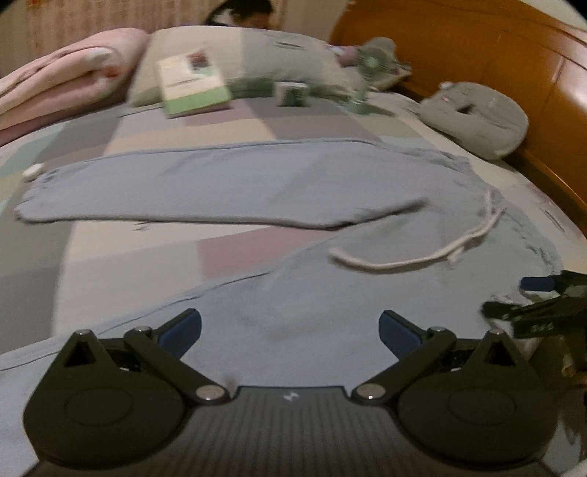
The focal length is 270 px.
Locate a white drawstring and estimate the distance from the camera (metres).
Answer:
[451, 248], 0.309 metres

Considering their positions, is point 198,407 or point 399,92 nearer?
point 198,407

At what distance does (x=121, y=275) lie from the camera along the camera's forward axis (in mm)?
252

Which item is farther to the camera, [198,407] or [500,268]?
[500,268]

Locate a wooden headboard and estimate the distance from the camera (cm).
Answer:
(477,48), 62.0 cm

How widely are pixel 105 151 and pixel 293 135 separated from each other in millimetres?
400

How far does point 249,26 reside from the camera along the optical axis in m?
1.015

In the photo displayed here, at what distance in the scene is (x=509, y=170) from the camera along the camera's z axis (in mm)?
595

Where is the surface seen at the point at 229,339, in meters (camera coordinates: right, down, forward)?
(-0.052, 0.078, 0.218)

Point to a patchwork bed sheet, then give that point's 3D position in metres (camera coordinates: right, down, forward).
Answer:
(154, 252), at (-0.153, 0.006, 0.281)

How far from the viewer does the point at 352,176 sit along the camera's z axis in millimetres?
429

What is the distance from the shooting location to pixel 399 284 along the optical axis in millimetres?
278

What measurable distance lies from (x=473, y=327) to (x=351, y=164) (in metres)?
0.329

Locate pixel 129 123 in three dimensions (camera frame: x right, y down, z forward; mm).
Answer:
(-408, -313, 554)

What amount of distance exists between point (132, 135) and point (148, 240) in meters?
0.366

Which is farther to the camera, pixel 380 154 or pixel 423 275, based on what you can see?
pixel 380 154

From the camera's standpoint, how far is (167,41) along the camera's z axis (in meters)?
0.619

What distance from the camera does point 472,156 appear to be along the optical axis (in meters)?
0.599

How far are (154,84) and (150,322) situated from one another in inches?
28.03

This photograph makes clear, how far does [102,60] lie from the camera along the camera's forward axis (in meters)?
0.543
